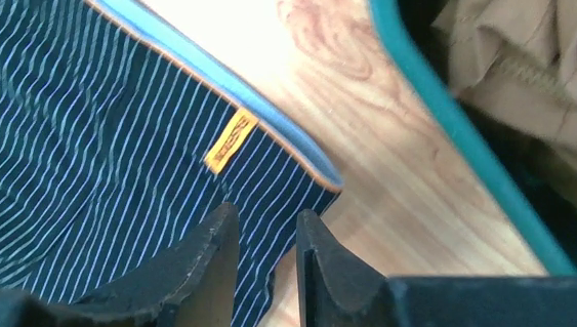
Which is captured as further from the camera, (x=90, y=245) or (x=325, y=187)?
(x=90, y=245)

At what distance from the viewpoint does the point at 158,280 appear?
0.278 feet

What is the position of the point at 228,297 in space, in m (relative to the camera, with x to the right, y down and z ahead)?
(-0.018, 0.039, 0.128)

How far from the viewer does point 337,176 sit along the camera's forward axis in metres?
0.186

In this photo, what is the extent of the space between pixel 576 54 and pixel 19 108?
8.61 inches

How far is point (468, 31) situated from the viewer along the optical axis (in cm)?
10.2

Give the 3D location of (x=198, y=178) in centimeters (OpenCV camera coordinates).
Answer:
(-4.0, 0.7, 19.5)

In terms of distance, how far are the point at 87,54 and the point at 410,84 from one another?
15.1 centimetres

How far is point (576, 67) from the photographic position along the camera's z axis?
0.329 ft

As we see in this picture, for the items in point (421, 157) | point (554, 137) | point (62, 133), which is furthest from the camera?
point (62, 133)

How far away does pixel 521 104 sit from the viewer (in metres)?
0.110

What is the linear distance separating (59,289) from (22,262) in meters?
0.024

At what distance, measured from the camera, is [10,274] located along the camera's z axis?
22.7 cm

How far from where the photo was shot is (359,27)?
173mm

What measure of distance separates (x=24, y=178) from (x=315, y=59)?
15.3cm

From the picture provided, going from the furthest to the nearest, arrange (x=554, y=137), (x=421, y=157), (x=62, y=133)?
(x=62, y=133) → (x=421, y=157) → (x=554, y=137)

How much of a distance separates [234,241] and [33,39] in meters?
0.134

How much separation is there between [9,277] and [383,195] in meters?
0.197

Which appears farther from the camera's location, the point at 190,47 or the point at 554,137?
the point at 190,47

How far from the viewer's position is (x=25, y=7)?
19.0 cm

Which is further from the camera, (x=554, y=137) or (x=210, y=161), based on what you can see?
(x=210, y=161)

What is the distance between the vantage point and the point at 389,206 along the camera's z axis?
0.190 meters

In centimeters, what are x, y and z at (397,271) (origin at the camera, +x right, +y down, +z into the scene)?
(4.9, 4.8, 19.7)
